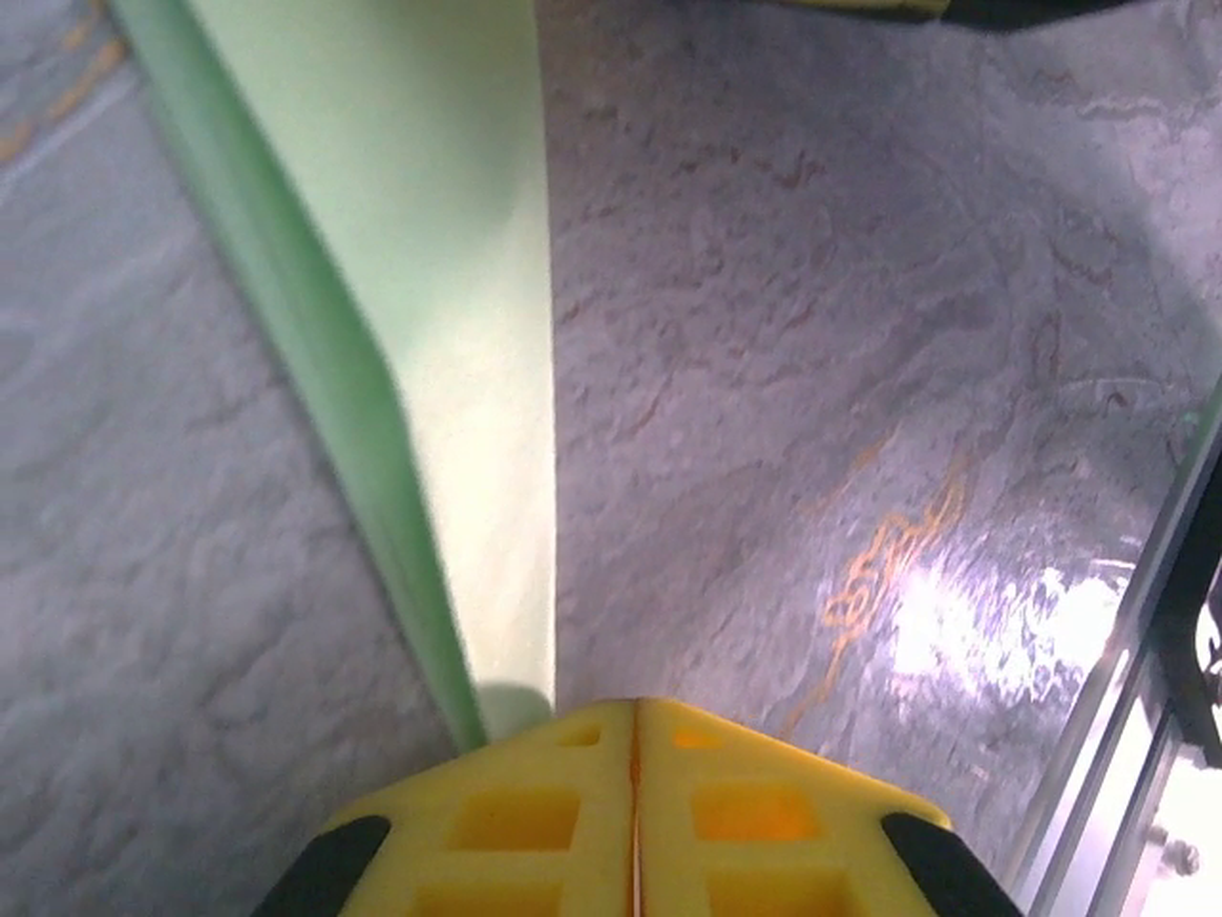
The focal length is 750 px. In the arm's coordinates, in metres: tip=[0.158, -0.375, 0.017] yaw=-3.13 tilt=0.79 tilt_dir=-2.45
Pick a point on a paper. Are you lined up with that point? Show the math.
Paper: pixel (421, 287)
Spot straight below the gripper: (612, 732)
Offset right in the image ≈ -0.026 m
Offset up in the image ≈ 0.053 m
Image right, in the arm's axes = (cos(yaw), sin(yaw)) = (cos(-3.13), sin(-3.13)) = (-1.000, -0.012)
Image up, in the arm's axes = (-sin(yaw), cos(yaw)) = (0.012, -1.000)
Move = offset right · image right + offset up · image up = -0.026 · (-1.000, -0.012) + 0.053 · (0.012, -1.000) = (0.027, -0.053) m
New position = tip + move = (0.158, -0.375) + (0.027, -0.053) = (0.185, -0.428) m
Distance to move = √(0.027² + (-0.053)²) = 0.059 m
Lined up (within 0.02 m)? 0.059 ≥ 0.02, so no
